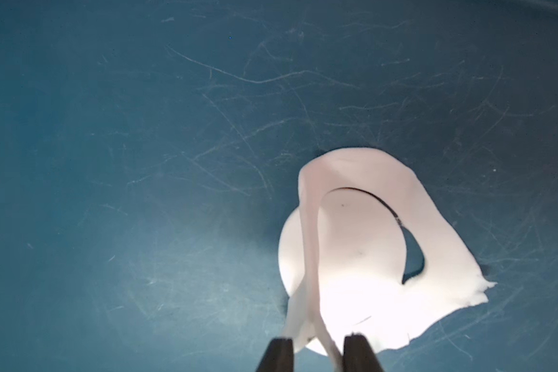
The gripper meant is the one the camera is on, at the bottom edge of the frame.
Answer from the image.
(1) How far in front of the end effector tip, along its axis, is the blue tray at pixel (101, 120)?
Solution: 8.6cm.
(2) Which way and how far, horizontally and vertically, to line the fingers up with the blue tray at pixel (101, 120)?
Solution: 10.4cm left, then 4.2cm up.
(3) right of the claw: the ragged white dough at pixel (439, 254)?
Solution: Yes.
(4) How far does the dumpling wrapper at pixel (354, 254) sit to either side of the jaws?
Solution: 1.9cm right.
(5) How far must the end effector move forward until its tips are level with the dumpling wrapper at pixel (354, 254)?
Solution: 6.5cm.
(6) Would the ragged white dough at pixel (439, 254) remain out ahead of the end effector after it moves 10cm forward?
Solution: No.
